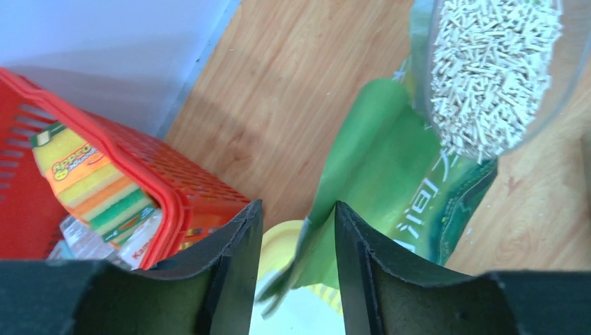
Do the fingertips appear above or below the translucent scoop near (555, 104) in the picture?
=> below
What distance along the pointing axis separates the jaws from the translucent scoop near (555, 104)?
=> 13 mm
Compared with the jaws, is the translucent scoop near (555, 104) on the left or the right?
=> right
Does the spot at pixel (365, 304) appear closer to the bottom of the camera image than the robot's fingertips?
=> yes
